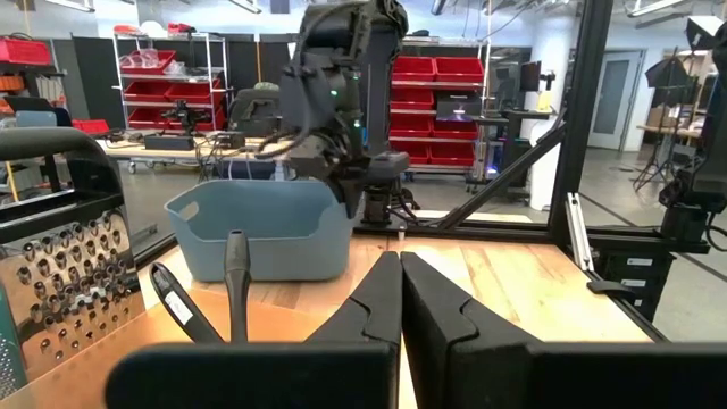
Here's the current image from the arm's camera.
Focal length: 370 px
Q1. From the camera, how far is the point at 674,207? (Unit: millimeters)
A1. 713 millimeters

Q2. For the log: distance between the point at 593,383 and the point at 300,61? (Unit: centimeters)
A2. 39.8 centimeters

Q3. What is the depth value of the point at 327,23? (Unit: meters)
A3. 0.432 meters

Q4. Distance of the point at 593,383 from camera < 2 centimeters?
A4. no

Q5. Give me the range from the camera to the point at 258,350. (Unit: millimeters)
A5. 35 millimeters

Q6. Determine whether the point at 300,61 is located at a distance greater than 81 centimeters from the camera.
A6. no

